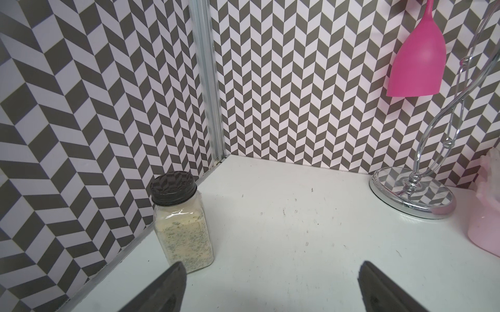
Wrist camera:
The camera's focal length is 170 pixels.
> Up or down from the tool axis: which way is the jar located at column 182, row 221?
Down
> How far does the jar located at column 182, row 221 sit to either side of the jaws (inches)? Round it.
Left 3 inches
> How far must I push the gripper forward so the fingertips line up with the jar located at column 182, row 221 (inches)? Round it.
3 inches
